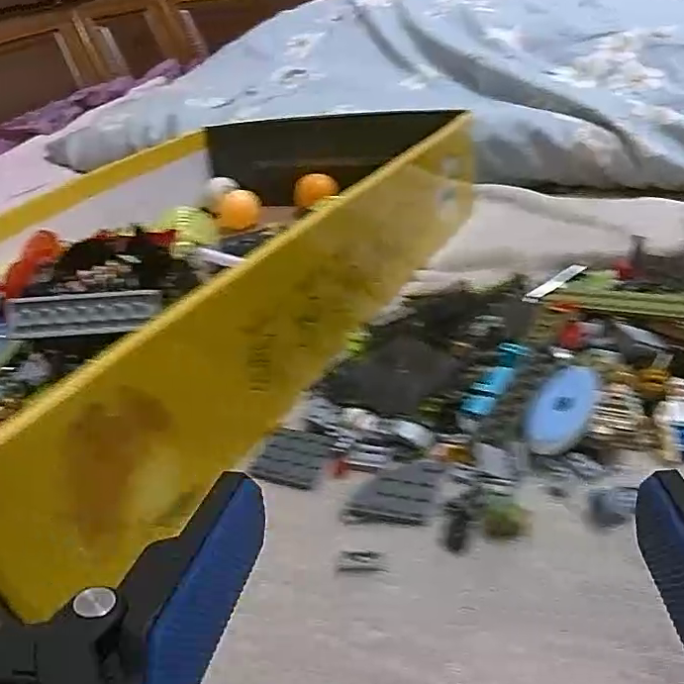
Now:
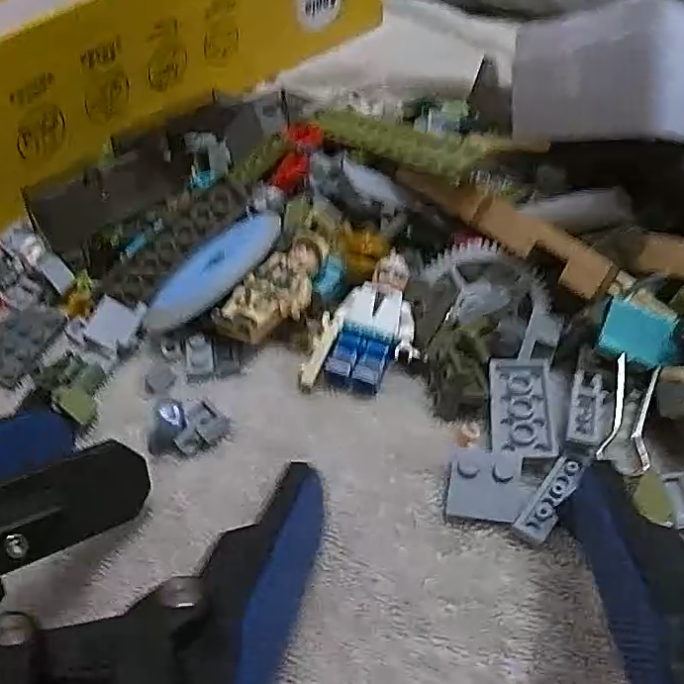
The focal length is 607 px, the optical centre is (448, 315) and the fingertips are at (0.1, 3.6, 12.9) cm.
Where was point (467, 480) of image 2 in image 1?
out of view
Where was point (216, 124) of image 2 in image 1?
[484, 308]
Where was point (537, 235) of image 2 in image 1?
out of view
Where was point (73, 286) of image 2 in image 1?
[438, 440]
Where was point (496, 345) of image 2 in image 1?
out of view
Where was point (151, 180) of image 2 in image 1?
[434, 355]
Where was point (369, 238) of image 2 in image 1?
[650, 369]
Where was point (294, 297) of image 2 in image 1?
[633, 414]
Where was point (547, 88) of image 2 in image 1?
out of view
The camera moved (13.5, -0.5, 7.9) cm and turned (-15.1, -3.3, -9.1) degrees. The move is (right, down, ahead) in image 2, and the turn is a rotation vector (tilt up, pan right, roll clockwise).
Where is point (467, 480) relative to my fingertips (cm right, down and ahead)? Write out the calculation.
In image 1: out of view, so can't triangulate
Depth by eye ≈ 13.4 cm
Right of the camera = (x − centre x) × depth / focal length = (467 − 448) × 13.4 / 607 = 0.4 cm
Down from the camera = (y − centre y) × depth / focal length = (480 − 315) × 13.4 / 607 = 3.6 cm
Offset = (right, down, depth) − fingertips = (0.4, 3.6, 13.4) − (0.1, 3.6, 12.9) = (0.3, 0.0, 0.5) cm
Would the fingertips close on that exact spot? yes
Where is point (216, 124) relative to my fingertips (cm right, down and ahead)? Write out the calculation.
In image 1: (484, 308)
Lens distortion: large, but it has little effect on this depth
Corrected for the turn = (484, 308) rotated by (15.1, 3.3, 9.1) degrees = (535, 153)
Disparity in x = 535 − 216 = 319 px
Pixels from centre = 535 − 448 = 87 px
Depth = (focal length × move right − pixels from centre × move ahead) / disparity = (607 × 13.5 − 87 × 7.9) / 319 = (8194.5 − 687.3) / 319 = 7507.2 / 319 = 23.5 cm
Right of the camera ≈ -9.8 cm
Down from the camera ≈ -8.1 cm
Offset = (right, down, depth) − fingertips = (-9.8, -8.1, 23.5) − (0.1, 3.6, 12.9) = (-9.9, -11.7, 10.6) cm
Would the fingertips close on that exact spot? no
